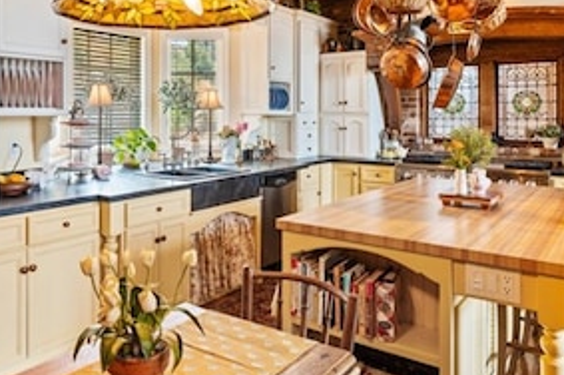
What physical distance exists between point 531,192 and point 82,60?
10.3 ft

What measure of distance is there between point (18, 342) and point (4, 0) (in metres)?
1.82

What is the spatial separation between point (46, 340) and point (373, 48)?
4.28m

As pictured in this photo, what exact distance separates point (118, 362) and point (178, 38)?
377 centimetres

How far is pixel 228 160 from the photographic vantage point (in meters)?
5.16

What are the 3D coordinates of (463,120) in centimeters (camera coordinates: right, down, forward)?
(181, -73, 592)

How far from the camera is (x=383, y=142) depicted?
6.05 metres

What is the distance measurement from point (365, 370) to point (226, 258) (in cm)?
172

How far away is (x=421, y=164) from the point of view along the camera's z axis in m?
5.48

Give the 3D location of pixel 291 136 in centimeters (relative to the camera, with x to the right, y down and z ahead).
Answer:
(6, -56, 571)

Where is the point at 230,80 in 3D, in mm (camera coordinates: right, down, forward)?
(-522, -1028, 4993)

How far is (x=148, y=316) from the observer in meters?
1.19

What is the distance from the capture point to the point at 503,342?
114 inches

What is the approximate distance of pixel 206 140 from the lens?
4.87 metres

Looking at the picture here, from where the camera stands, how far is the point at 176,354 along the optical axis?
4.05 ft

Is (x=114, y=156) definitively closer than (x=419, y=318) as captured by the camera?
No

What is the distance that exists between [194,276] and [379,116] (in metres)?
3.25

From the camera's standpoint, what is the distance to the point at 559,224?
2711 mm

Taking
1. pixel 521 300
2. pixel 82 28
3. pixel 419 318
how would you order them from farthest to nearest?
pixel 82 28 → pixel 419 318 → pixel 521 300

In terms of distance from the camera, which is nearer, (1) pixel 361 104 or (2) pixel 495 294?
(2) pixel 495 294

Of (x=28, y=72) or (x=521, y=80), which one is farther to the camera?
(x=521, y=80)

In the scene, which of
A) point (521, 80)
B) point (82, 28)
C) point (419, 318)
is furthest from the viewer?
point (521, 80)

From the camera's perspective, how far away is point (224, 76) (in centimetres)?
494
